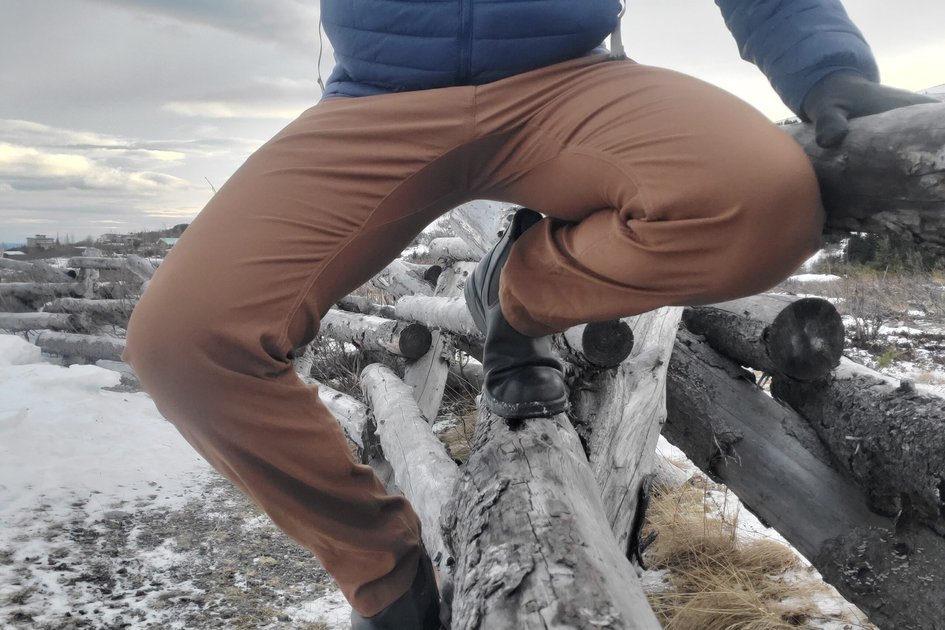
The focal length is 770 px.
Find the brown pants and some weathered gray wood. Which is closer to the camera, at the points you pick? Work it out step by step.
Brown pants: at (399, 174), depth ≈ 87.1 cm
Weathered gray wood: at (628, 422), depth ≈ 123.2 cm
Depths: 87.1 < 123.2
Closer: brown pants
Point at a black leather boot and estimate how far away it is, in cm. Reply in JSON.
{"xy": [507, 346], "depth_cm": 113.8}
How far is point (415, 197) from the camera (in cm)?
89.9
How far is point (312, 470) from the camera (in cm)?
89.0
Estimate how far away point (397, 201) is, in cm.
88.6
